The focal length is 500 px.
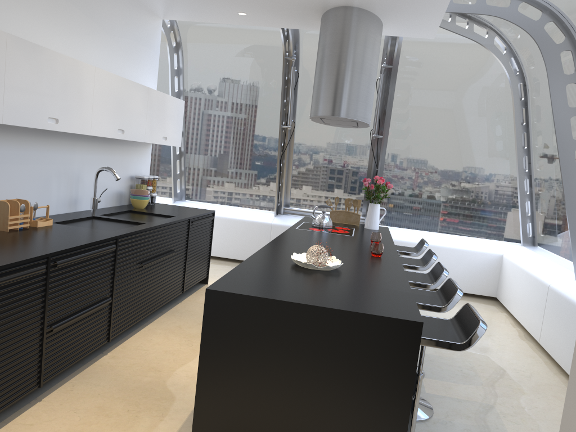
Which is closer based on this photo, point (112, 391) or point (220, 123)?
point (112, 391)

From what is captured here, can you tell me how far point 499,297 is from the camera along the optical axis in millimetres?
6345

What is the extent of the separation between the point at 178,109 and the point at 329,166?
2413 mm

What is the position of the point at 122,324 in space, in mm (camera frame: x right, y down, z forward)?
(-1231, 807, 3719)

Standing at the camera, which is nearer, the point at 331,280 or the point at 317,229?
the point at 331,280

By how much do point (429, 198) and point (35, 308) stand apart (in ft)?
17.8

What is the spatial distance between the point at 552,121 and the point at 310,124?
2.93 m

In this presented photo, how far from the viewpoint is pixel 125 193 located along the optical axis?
5.21 metres

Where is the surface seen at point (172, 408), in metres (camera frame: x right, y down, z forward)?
(-0.67, 1.12, 2.89)

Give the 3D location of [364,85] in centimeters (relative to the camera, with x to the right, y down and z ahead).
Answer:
(70, -119, 456)

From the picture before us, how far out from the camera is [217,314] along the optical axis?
2.35 meters

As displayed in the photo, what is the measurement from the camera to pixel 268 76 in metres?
6.69

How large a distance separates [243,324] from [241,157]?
16.6ft

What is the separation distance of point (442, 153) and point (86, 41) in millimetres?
4516

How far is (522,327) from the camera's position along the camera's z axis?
542 cm

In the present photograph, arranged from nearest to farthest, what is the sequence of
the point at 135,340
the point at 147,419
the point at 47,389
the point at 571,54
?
the point at 147,419
the point at 47,389
the point at 135,340
the point at 571,54

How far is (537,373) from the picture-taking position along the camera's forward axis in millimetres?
4116

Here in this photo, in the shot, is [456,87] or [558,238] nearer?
[558,238]

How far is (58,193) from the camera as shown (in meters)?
4.07

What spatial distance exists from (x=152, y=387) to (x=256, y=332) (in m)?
1.18

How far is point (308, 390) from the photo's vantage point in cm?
232

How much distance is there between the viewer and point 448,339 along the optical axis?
237 cm

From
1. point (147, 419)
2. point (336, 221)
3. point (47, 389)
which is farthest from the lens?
point (336, 221)
